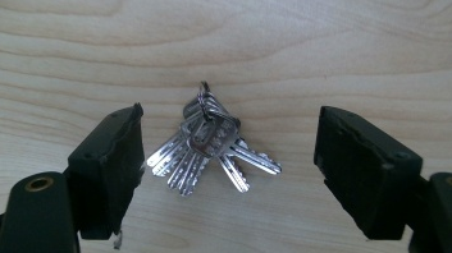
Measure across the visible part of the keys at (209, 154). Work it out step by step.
Physical size ≈ 5.0 cm
Endpoints: (171, 188), (240, 128)
Size in the image = √((240 - 171)² + (188 - 128)²) = 91 px
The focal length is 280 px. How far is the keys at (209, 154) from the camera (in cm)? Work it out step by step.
Depth = focal length · physical size / size in the image = 280 · 5.0 / 91 = 15.4 cm
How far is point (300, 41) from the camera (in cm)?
14.0
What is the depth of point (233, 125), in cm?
14.2
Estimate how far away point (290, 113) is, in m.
0.147
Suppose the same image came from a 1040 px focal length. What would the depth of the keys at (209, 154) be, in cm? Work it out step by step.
Depth = focal length · physical size / size in the image = 1040 · 5.0 / 91 = 57.1 cm
